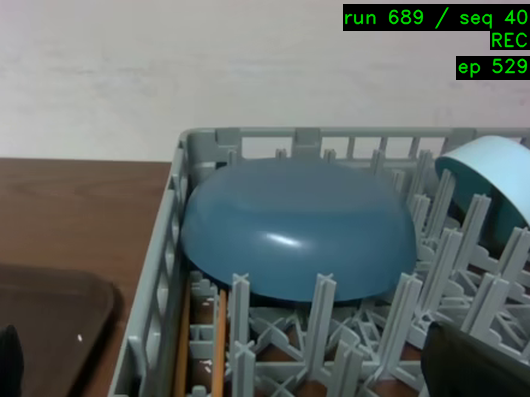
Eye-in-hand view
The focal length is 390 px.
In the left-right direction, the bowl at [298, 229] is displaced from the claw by 1.9 inches right.
